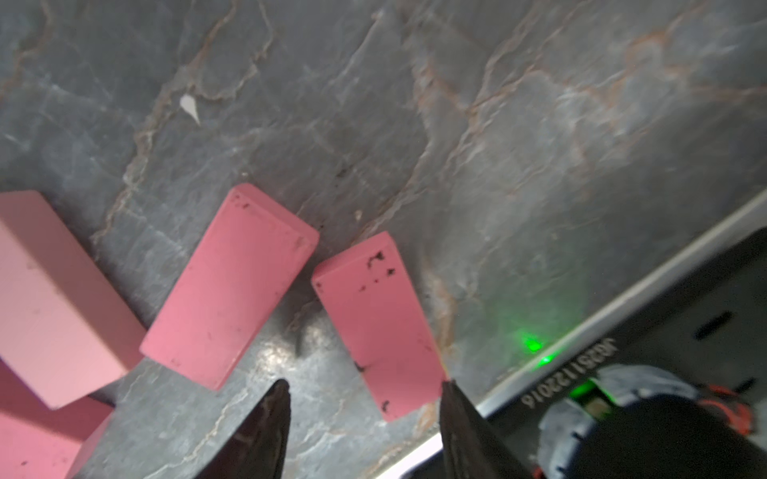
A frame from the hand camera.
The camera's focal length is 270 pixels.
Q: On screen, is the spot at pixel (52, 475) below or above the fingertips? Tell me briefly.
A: In the picture, the spot at pixel (52, 475) is below the fingertips.
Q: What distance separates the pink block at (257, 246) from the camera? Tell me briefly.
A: The depth is 77 millimetres.
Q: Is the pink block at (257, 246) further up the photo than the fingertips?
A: Yes.
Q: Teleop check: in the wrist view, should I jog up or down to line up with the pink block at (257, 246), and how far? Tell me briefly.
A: It's 52 millimetres up.
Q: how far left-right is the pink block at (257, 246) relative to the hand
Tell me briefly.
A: From here, 33 millimetres to the left.
